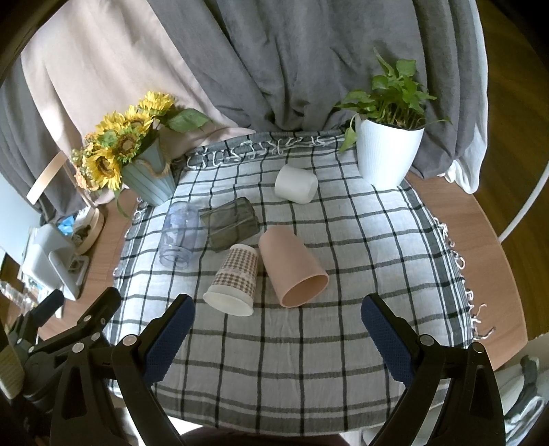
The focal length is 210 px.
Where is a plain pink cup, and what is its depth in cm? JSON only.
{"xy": [292, 266], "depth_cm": 26.5}
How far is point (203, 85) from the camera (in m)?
0.43
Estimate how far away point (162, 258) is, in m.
0.33
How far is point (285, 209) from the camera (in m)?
0.41
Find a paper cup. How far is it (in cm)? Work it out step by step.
Pixel: (235, 280)
Edge pixels: (219, 269), (255, 290)
Apparent size = √((255 - 219)² + (290 - 269)²) = 42 px
Physical size ≈ 5.8 cm
Depth = focal length × physical size / apparent size = 210 × 5.8 / 42 = 29.0 cm
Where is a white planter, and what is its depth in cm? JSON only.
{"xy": [387, 154], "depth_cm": 32.6}
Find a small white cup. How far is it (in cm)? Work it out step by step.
Pixel: (295, 184)
Edge pixels: (275, 178), (316, 191)
Apparent size = √((316 - 275)² + (191 - 178)²) = 43 px
Physical size ≈ 7.9 cm
Depth = focal length × physical size / apparent size = 210 × 7.9 / 43 = 38.6 cm
